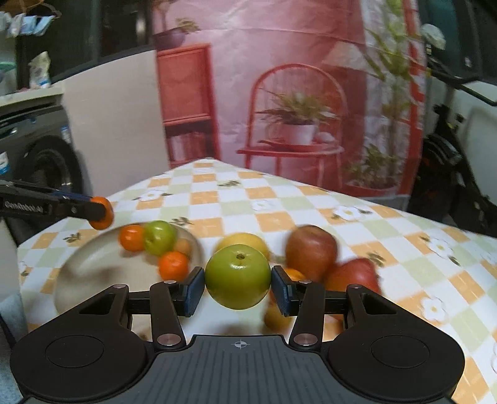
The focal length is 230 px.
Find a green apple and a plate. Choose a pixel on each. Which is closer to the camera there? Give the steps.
Green apple: pixel (238, 280), depth ≈ 12.7 cm
Plate: pixel (93, 273), depth ≈ 25.8 cm
Depths: 12.7 < 25.8
Closer to the camera: green apple
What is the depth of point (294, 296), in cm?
9.7
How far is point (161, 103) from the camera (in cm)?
76.0
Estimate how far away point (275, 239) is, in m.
0.32
